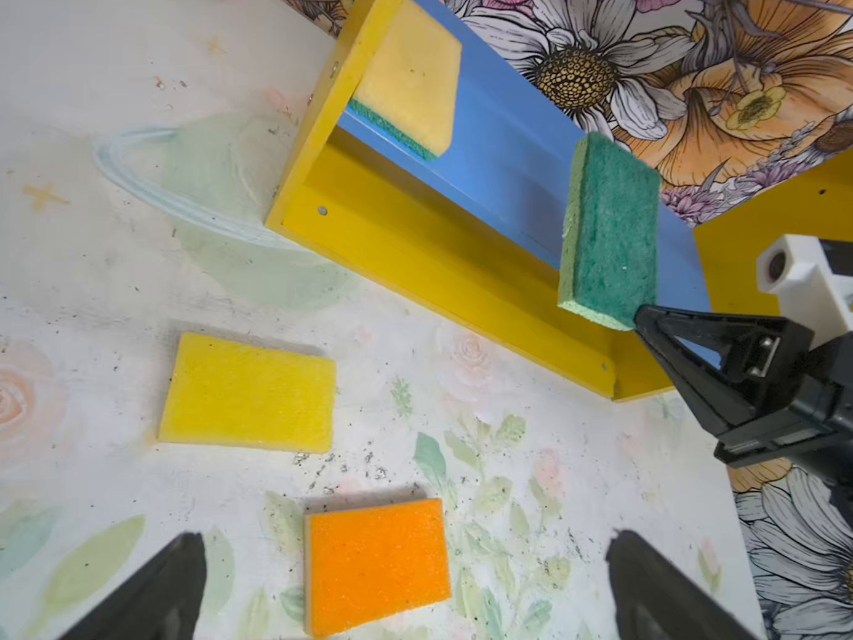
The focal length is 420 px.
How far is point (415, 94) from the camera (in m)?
0.281
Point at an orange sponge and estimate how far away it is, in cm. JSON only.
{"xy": [376, 555], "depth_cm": 30.6}
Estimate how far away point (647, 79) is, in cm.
55.0
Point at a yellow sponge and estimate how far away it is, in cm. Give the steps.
Position in the image: (249, 396)
Edges: (169, 386), (333, 398)
Apparent size = √((333 − 169)² + (398 − 386)²) = 164 px
Real size ≈ 11.3 cm
Distance from the camera = focal length × real size / apparent size = 420 × 11.3 / 164 = 28.9 cm
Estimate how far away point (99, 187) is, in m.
0.304
